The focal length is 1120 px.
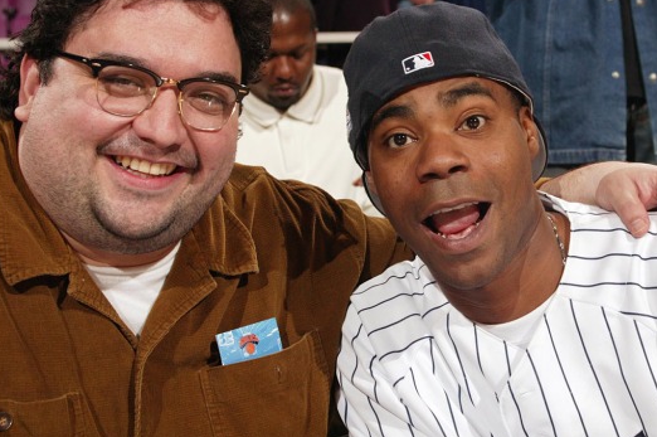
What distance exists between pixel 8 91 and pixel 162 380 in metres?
0.66

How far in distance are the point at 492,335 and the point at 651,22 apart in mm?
1317

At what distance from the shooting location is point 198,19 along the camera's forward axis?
2024mm

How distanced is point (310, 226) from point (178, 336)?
1.36ft

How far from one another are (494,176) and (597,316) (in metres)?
0.29

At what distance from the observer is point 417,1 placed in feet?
26.6

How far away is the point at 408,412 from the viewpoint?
6.26 ft

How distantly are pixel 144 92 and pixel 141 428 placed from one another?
57 centimetres

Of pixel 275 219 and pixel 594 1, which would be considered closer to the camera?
pixel 275 219

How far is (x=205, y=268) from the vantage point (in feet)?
6.71

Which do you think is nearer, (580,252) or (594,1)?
(580,252)

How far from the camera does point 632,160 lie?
9.76ft

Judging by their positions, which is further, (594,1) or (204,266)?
(594,1)

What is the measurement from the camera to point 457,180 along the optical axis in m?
1.84

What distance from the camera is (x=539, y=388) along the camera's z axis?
1.83m

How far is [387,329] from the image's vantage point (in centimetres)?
200

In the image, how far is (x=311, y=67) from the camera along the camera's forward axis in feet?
12.7

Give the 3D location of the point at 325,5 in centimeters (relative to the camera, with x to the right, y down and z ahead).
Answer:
(-2, -139, 736)

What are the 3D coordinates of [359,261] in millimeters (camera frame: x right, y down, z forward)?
(63, 87, 2284)

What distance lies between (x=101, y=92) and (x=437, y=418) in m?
0.80

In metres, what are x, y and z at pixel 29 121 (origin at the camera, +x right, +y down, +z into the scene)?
(-0.53, -0.17, 2.02)
